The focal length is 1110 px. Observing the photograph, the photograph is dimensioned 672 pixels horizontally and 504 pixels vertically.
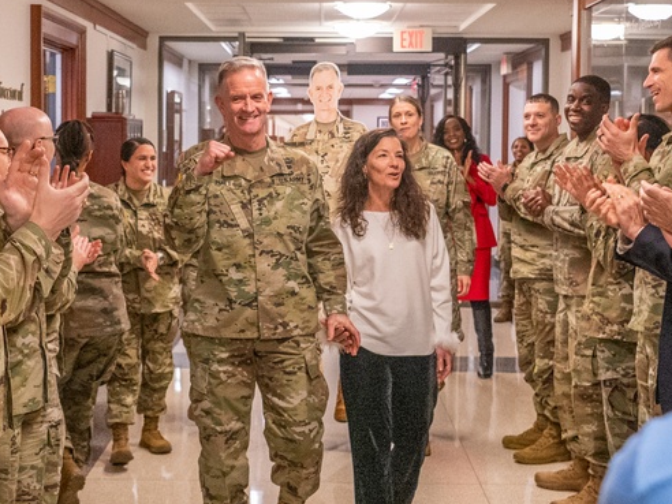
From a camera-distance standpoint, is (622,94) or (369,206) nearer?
(369,206)

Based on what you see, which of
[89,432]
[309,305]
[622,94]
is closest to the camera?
[309,305]

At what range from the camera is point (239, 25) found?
12315 millimetres

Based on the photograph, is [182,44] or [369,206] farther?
[182,44]

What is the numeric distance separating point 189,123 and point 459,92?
4.95 metres

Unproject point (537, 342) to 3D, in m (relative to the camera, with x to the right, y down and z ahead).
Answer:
(0.99, 0.45, 5.57)

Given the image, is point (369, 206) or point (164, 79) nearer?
point (369, 206)

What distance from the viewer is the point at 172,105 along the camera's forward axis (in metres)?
13.7

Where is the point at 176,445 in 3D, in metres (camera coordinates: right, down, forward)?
(-0.81, 0.99, 5.54)

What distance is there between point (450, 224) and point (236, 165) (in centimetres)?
202

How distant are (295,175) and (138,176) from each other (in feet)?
6.49

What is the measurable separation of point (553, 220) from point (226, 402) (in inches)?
75.7

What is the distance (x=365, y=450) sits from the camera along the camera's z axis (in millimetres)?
3656

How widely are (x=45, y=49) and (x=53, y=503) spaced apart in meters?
5.76

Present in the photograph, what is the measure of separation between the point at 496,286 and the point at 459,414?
7.15 m

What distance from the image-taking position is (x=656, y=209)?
2.97m

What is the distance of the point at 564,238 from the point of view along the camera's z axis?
4973mm

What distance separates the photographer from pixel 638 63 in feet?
21.7

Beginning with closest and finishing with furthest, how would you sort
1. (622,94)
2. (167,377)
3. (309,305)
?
(309,305) → (167,377) → (622,94)

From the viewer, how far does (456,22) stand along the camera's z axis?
40.2 ft

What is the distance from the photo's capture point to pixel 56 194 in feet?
8.01

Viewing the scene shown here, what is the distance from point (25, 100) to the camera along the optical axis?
763cm

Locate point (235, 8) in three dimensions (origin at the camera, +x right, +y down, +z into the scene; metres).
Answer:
(-0.99, -2.38, 11.00)
